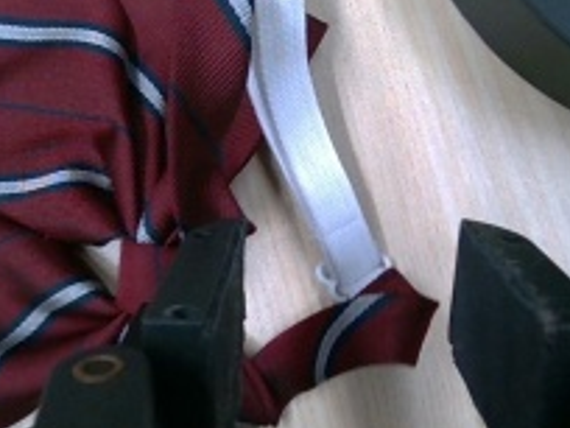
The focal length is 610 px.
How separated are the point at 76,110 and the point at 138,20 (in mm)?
26

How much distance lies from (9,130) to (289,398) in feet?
0.291

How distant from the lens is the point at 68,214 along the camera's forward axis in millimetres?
137

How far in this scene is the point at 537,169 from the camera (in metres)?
0.141

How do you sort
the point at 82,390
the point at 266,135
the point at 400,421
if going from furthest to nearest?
the point at 400,421
the point at 266,135
the point at 82,390

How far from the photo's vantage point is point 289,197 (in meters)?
0.144

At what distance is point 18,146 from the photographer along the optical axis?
13.8 centimetres

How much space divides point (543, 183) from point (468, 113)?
0.024 meters

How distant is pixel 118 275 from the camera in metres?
0.134

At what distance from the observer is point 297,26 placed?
11.8 cm

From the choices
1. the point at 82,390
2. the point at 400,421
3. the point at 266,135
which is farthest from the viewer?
the point at 400,421

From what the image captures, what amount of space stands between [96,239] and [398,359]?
7.4 cm

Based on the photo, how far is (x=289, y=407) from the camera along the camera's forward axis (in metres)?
0.146

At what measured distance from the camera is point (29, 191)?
0.452 ft

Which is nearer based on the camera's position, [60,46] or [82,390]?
[82,390]

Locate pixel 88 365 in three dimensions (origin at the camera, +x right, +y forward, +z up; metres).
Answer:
(-0.022, 0.069, -0.017)

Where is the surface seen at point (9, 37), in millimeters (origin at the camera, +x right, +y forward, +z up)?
(-63, 139, 40)

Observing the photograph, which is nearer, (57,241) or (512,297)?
(512,297)

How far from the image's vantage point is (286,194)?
143 mm

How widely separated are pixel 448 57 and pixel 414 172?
0.090 ft

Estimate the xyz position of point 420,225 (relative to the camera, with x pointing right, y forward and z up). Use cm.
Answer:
(3.2, 14.3, -0.3)

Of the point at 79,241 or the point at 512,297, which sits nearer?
the point at 512,297
